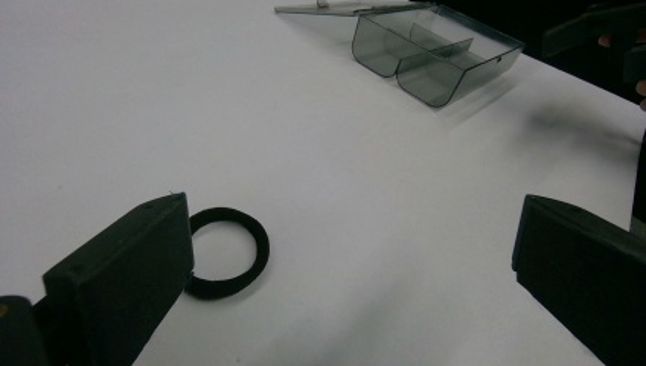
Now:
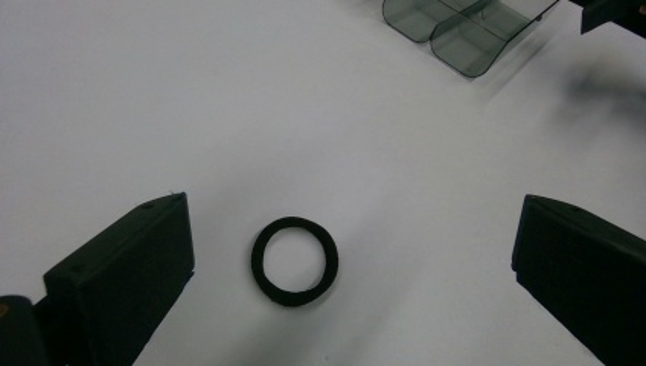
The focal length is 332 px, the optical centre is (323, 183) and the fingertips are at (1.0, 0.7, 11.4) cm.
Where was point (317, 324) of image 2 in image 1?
[234, 322]
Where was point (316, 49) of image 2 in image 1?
[284, 75]
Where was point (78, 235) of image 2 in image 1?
out of view
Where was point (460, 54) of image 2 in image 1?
[427, 89]
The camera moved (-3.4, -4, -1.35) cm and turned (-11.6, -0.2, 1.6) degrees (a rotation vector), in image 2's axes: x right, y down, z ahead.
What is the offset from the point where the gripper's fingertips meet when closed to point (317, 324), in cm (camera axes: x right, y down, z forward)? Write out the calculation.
Same point in image 1: (234, 322)
Lens distortion: small
Without the rotation = (234, 322) rotated by (11.6, 0.2, -1.6) degrees = (243, 250)
Disparity in x = 243 - 317 = -74 px
Pixels from centre = 243 - 323 = -80 px
Depth = (focal length * move right - pixels from centre * move ahead) / disparity = (332 * (-3.4) - (-80) * (-1.35)) / (-74) = (-1128.8 - 108) / (-74) = -1236.8 / (-74) = 16.7 cm
Right of the camera = (x - centre x) * depth / focal length = (317 - 323) * 16.7 / 332 = -0.3 cm
Down from the camera = (y - centre y) * depth / focal length = (324 - 183) * 16.7 / 332 = 7.1 cm
From the fingertips = (right, down, depth) - fingertips = (-0.3, 7.1, 16.7) - (1.0, 0.7, 11.4) = (-1.3, 6.4, 5.3) cm
Between the fingers? no
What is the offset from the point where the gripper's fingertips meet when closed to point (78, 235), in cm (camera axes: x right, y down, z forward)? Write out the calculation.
Same point in image 1: out of view, so can't triangulate
Estimated depth: about 16.6 cm
Right of the camera = (x - centre x) * depth / focal length = (78 - 323) * 16.6 / 332 = -12.3 cm
Down from the camera = (y - centre y) * depth / focal length = (235 - 183) * 16.6 / 332 = 2.6 cm
From the fingertips = (right, down, depth) - fingertips = (-12.3, 2.6, 16.6) - (1.0, 0.7, 11.4) = (-13.3, 1.9, 5.2) cm
Between the fingers? no
